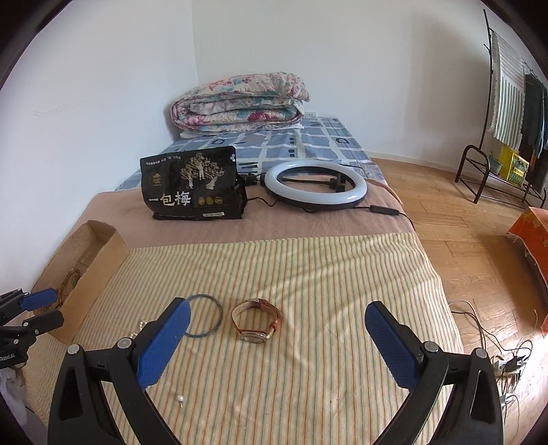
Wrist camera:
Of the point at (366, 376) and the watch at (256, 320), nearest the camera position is the point at (366, 376).
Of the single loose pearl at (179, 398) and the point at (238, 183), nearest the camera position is the single loose pearl at (179, 398).
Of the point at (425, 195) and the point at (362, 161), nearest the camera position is the point at (362, 161).
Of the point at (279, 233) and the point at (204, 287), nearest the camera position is the point at (204, 287).
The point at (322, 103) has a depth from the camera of 126.9 cm.
